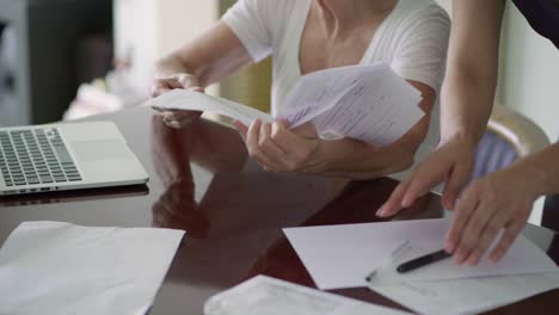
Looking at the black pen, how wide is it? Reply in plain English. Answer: The width of the black pen is 0.01m.
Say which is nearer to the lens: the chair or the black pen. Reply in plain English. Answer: The nearer to the camera, of the chair and the black pen, is the black pen.
